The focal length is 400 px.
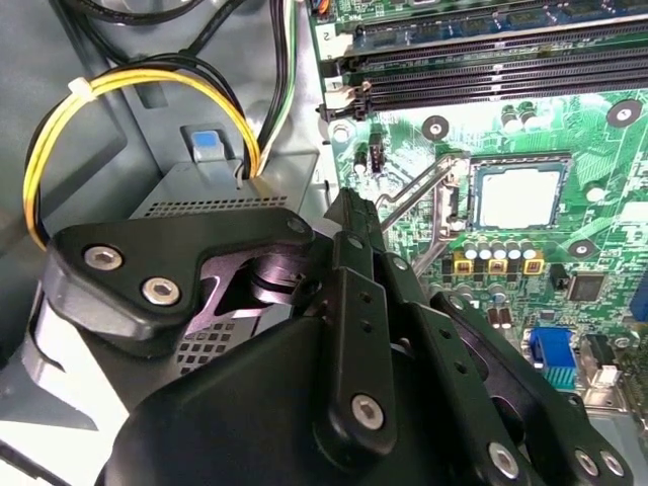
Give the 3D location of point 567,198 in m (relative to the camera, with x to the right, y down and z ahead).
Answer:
(0.119, -0.020, 0.193)

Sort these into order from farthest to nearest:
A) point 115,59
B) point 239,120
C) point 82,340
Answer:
point 115,59 > point 239,120 > point 82,340

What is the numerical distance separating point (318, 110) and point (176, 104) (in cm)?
7.6

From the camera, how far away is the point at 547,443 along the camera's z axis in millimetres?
82

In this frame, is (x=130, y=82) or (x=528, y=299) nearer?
(x=130, y=82)

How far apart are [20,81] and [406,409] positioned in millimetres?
184

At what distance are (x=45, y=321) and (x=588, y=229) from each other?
22.8 cm

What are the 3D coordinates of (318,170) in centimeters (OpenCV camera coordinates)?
(-0.2, -3.6, 20.8)

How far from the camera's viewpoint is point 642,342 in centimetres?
22.4

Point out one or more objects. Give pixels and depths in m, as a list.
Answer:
- cpu (518, 195): 0.190 m
- thin metal socket lever (417, 181): 0.201 m

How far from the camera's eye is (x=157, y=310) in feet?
0.227

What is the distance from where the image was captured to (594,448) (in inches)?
3.25

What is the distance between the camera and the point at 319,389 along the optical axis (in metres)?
0.069

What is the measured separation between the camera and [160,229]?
0.088 metres

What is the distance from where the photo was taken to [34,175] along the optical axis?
0.136 m

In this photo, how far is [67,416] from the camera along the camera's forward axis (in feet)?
0.372

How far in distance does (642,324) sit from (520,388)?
18.6 cm

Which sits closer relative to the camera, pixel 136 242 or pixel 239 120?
pixel 136 242
